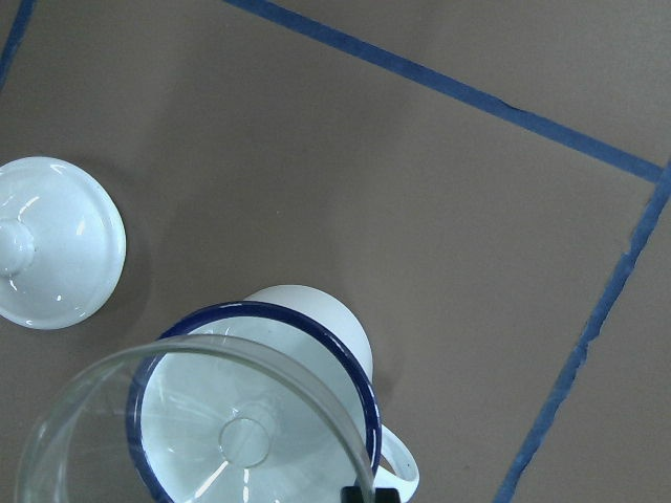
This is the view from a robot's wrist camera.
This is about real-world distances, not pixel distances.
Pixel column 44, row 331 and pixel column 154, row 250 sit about 3.7 in from each other.
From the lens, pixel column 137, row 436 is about 8.0 in away.
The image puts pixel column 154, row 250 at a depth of 12.0 in.
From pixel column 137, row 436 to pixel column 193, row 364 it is 1.6 in.
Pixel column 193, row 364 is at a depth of 7.8 in.
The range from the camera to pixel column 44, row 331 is 12.5 in.
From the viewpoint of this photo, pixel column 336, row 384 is 7.9 in away.
